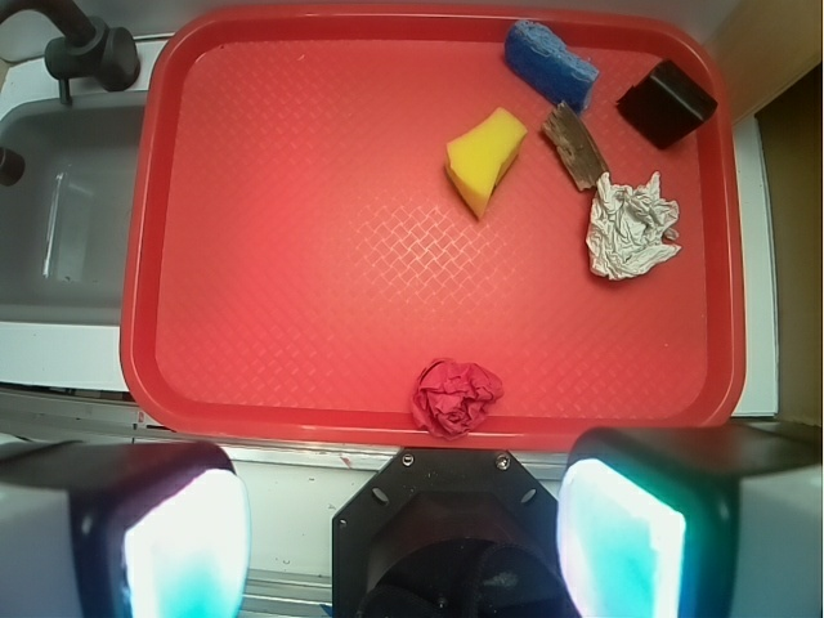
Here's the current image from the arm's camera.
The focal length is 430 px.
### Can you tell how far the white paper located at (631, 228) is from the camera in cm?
around 28 centimetres

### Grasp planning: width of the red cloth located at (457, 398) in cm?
around 5 centimetres

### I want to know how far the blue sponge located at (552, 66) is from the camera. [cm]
around 28 centimetres

